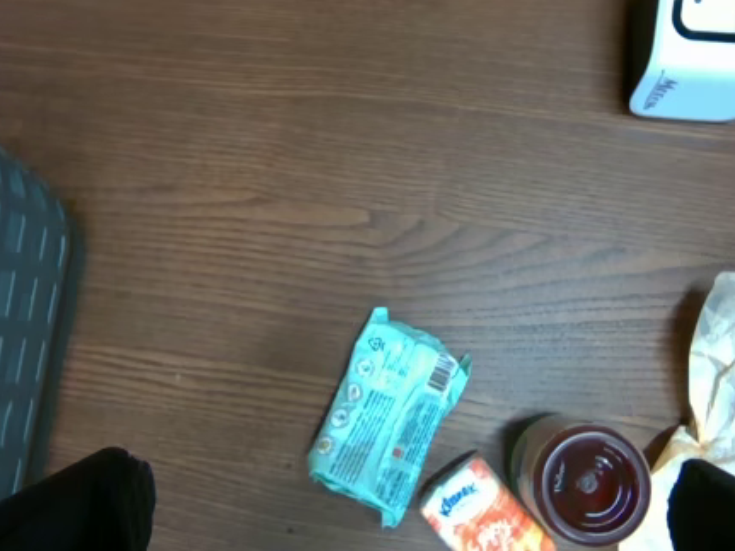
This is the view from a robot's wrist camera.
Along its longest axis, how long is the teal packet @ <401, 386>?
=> 11.4 centimeters
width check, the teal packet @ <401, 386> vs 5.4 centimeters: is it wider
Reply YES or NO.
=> YES
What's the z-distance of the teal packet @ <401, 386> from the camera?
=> 36.5 centimeters
